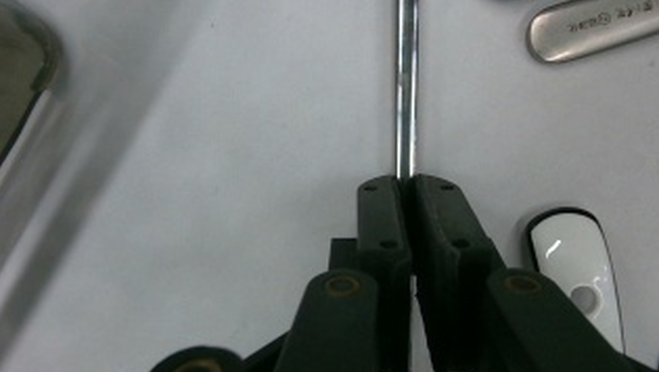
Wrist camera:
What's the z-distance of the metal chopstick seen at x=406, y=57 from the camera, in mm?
approx. 105mm

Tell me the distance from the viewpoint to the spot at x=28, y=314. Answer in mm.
approx. 119mm

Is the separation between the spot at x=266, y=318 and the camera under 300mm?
yes

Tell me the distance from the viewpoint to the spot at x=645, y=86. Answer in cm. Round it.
approx. 10cm

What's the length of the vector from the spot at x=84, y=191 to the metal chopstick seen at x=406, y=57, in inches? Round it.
approx. 3in

